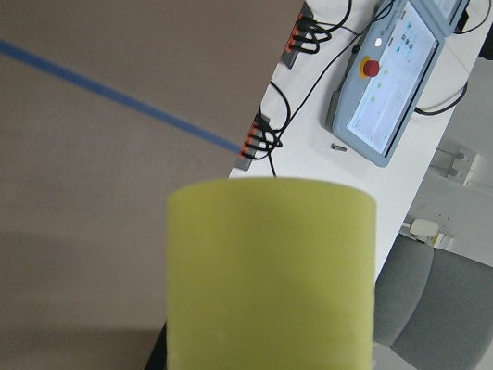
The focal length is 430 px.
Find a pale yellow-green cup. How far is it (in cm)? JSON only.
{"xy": [271, 272], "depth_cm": 10.8}
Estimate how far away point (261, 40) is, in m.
0.497
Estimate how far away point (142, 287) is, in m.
0.503
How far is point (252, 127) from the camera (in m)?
0.622
